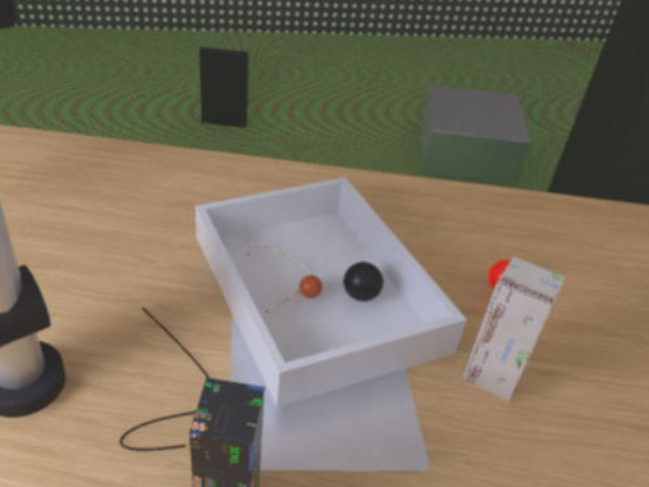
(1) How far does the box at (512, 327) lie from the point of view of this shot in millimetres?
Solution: 885 mm
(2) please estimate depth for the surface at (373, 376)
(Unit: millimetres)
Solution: 960 mm
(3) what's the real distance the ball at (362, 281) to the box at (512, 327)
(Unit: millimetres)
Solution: 250 mm
